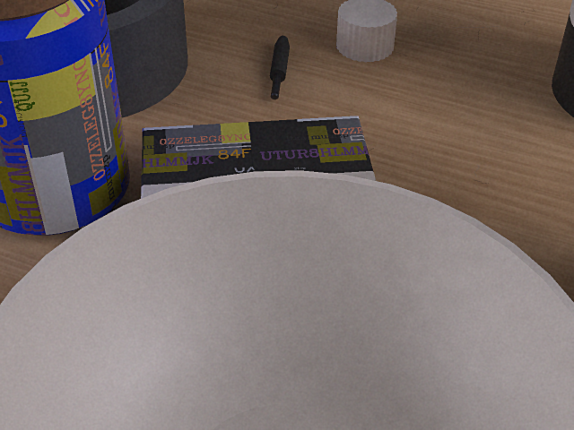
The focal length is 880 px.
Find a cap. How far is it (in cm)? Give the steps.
Pixel: (366, 30)
Edge pixels: (337, 30), (395, 30)
Size in pixels = 395 − 337 = 58 px
Physical size ≈ 2.9 cm
Distance from the camera = focal length × physical size / size in pixels = 880 × 2.9 / 58 = 44.0 cm
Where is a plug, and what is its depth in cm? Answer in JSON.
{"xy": [279, 64], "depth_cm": 44.1}
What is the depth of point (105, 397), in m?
0.283
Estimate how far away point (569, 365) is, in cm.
25.5
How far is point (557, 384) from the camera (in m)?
0.259
